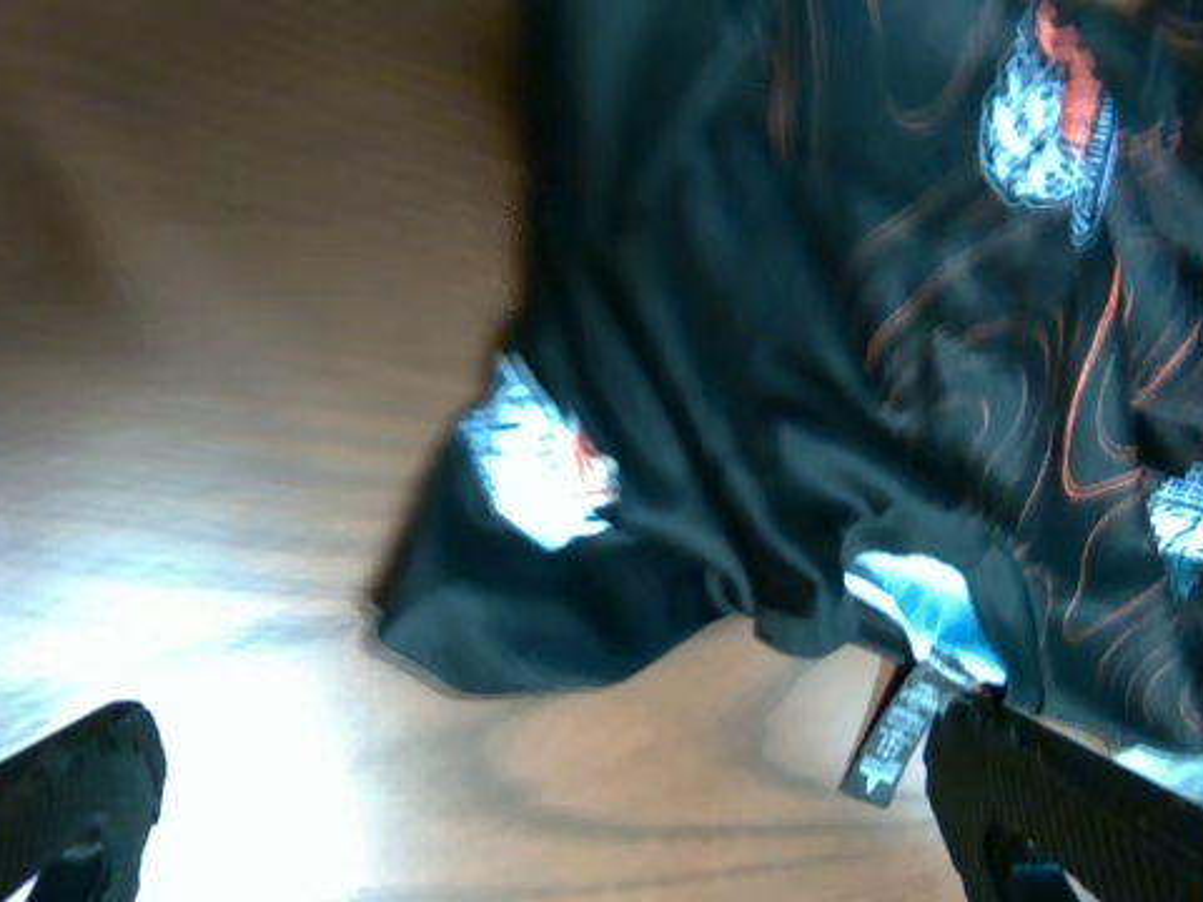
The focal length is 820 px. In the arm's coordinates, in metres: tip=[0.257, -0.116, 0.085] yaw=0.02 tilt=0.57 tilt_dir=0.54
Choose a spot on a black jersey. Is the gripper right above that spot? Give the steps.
Black jersey: at (933, 261)
Spot straight below the gripper: (326, 535)
Gap right in the picture ≈ 0.178 m
Gap up in the picture ≈ 0.063 m
Picture right, in the arm's axes = (cos(yaw), sin(yaw)) = (cos(0.02), sin(0.02)) = (1.000, 0.020)
Picture up, in the arm's axes = (-sin(yaw), cos(yaw)) = (-0.020, 1.000)
Move = gap right · picture right + gap up · picture up = 0.178 · (1.000, 0.020) + 0.063 · (-0.020, 1.000) = (0.177, 0.067) m
Goal = tip + move = (0.257, -0.116) + (0.177, 0.067) = (0.434, -0.049) m
Distance to move = √(0.177² + 0.067²) = 0.189 m
Lined up (within 0.02 m)? 0.189 ≥ 0.02, so no
